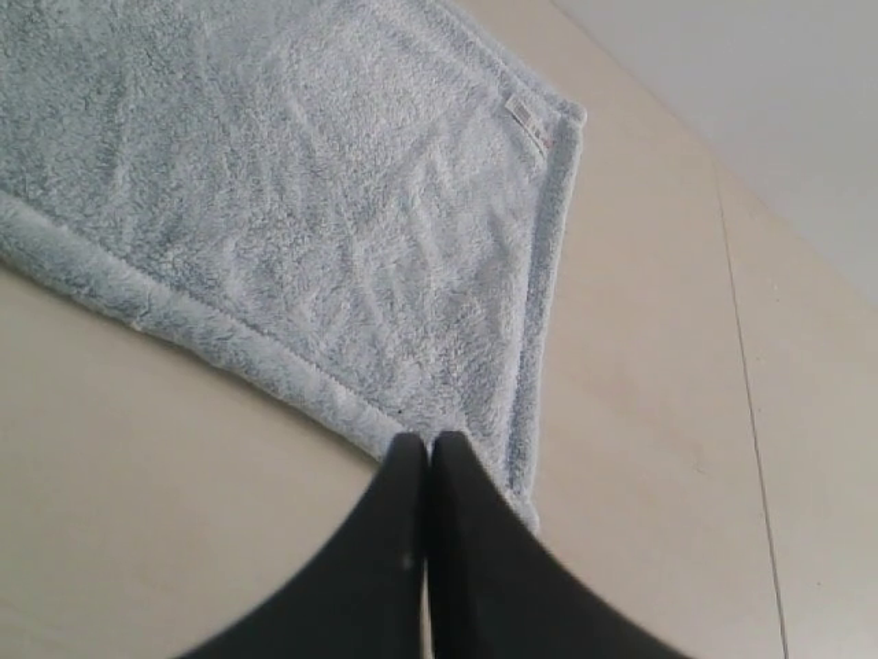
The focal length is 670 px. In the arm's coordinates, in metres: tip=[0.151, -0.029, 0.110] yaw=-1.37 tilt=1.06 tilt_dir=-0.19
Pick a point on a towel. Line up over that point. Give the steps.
Towel: pixel (312, 192)
Spot straight below the gripper: (187, 596)
Error right in the picture ~ 0.021 m
Error up in the picture ~ 0.176 m
Picture right, in the arm's axes = (cos(yaw), sin(yaw)) = (cos(-1.37), sin(-1.37)) = (0.199, -0.980)
Picture up, in the arm's axes = (-sin(yaw), cos(yaw)) = (0.980, 0.199)
Move = error right * picture right + error up * picture up = 0.021 * (0.199, -0.980) + 0.176 * (0.980, 0.199) = (0.177, 0.014) m
Target = tip + move = (0.151, -0.029) + (0.177, 0.014) = (0.328, -0.015) m
Distance to move = sqrt(0.177**2 + 0.014**2) = 0.178 m
Lined up already (within 0.02 m)? 0.178 >= 0.02, so no
